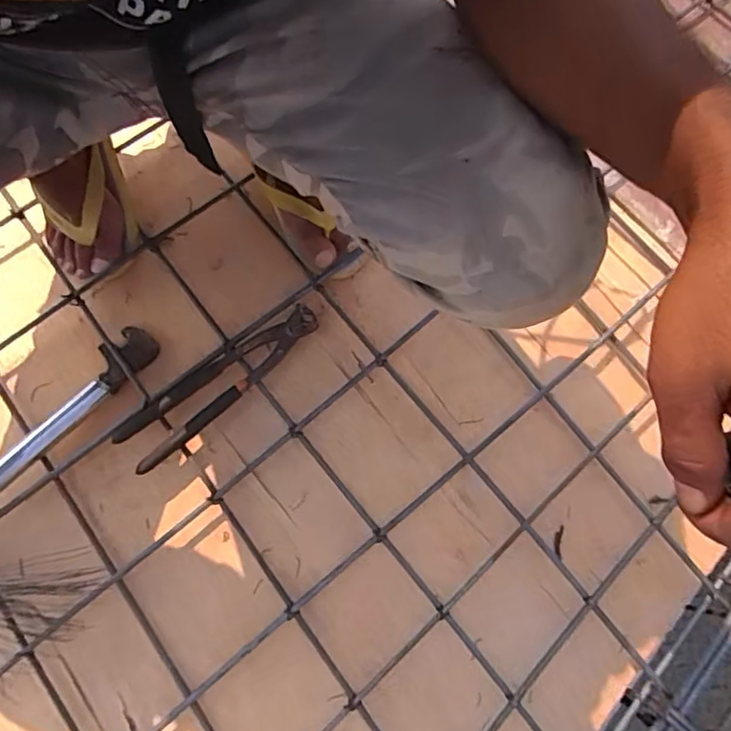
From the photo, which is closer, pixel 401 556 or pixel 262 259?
pixel 401 556

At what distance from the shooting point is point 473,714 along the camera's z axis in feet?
1.84

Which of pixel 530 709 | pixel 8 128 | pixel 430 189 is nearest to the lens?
pixel 430 189

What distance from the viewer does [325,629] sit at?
1.876ft

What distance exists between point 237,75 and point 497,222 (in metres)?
0.22

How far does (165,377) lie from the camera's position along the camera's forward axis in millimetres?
634

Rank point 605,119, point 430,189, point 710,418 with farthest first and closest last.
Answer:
point 430,189 → point 605,119 → point 710,418

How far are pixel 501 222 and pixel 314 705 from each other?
0.48 m

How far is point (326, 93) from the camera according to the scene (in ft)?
1.11

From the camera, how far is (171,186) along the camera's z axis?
0.68 m

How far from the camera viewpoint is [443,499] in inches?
23.61

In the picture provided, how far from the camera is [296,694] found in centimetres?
55.6

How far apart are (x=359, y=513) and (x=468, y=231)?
362 millimetres

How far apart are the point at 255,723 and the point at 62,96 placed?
0.56 metres

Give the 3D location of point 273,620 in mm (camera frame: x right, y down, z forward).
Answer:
(-85, 239, 575)

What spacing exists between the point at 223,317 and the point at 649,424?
1.525 feet

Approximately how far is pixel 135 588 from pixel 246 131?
44.2cm

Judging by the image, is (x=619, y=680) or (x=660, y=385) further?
(x=619, y=680)

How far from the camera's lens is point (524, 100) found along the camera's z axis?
30.2 cm

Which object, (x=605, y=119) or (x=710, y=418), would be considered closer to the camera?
(x=710, y=418)

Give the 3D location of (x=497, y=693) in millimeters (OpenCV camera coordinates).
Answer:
(125, 303, 560)

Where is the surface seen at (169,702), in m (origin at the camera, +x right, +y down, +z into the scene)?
(-0.181, 0.312, 0.576)

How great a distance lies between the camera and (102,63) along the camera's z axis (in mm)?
430
